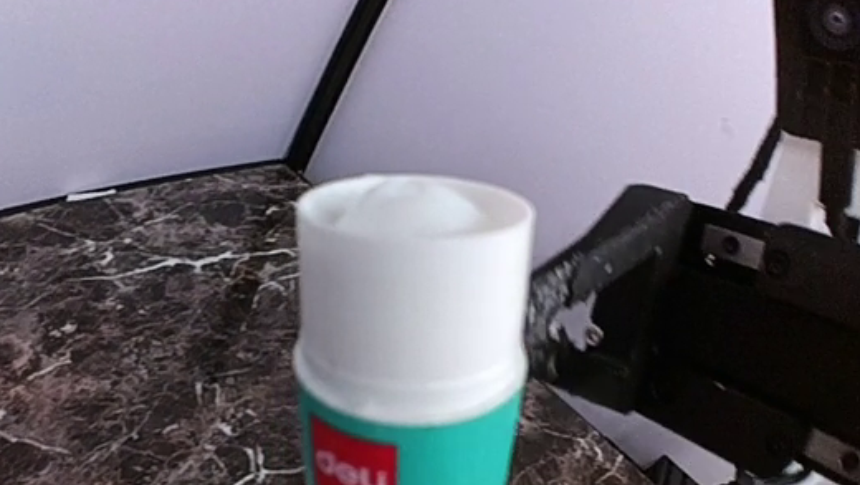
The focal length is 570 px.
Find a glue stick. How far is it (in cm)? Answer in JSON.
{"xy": [409, 356], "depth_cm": 4.5}
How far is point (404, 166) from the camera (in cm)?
81.8
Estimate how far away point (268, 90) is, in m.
0.752
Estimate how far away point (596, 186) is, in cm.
67.2
